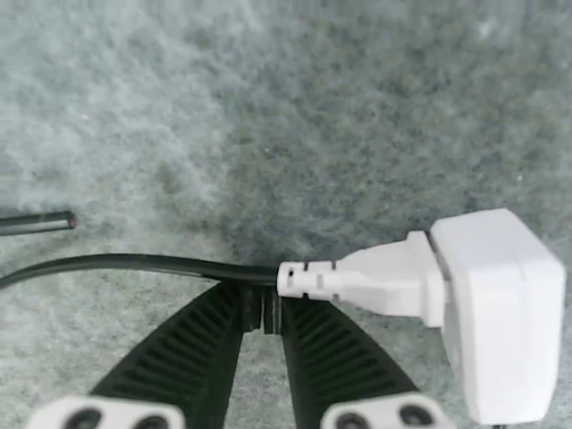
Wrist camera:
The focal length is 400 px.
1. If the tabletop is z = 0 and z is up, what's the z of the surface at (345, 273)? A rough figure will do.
Approx. 16 millimetres
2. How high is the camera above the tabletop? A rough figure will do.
Approx. 98 millimetres
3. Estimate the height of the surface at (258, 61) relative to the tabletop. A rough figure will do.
Approx. 0 millimetres
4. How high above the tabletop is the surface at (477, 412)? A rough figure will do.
Approx. 29 millimetres
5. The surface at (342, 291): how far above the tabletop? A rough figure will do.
Approx. 19 millimetres
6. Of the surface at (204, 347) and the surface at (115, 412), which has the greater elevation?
The surface at (115, 412)
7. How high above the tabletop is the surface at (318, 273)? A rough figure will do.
Approx. 15 millimetres
